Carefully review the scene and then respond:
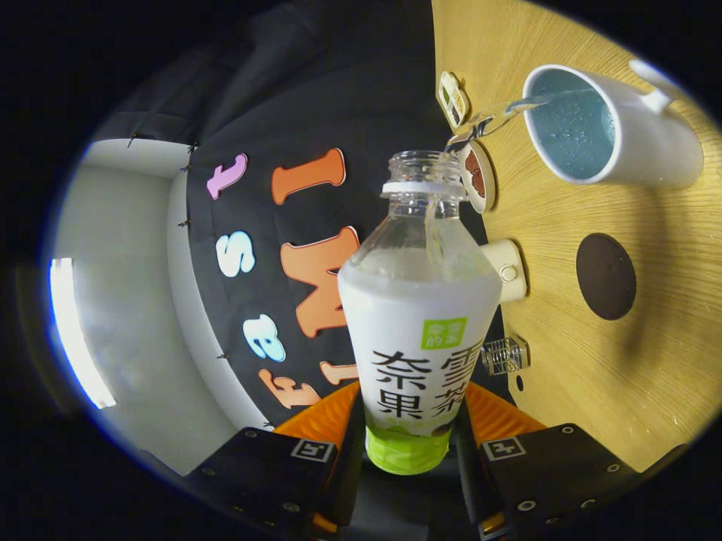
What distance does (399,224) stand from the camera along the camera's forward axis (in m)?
0.081

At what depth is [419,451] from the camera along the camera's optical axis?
3.78 inches

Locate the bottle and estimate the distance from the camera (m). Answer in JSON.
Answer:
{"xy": [419, 323], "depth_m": 0.068}

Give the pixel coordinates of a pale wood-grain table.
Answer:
[674,338]

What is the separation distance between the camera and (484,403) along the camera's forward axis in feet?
0.307

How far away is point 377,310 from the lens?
71 millimetres

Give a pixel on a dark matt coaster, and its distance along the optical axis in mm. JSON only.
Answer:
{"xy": [605, 276], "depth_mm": 146}

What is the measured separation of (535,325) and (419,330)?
42.0cm

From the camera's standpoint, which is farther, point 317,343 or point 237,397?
point 237,397

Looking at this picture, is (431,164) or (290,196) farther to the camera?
(290,196)

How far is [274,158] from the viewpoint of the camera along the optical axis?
85.2 cm

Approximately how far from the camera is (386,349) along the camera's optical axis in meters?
0.076

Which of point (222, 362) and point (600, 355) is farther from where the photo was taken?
point (222, 362)

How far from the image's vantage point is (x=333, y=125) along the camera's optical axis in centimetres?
75.2

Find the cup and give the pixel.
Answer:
(611, 128)

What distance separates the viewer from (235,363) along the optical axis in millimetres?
1142

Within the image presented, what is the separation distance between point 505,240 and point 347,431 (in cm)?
42.4

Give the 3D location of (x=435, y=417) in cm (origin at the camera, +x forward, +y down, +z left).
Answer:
(8.6, 7.4, -2.9)

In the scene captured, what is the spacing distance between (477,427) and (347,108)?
3.341 feet

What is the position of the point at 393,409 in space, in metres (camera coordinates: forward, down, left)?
(0.087, 0.067, -0.011)

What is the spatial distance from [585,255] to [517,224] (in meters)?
0.197
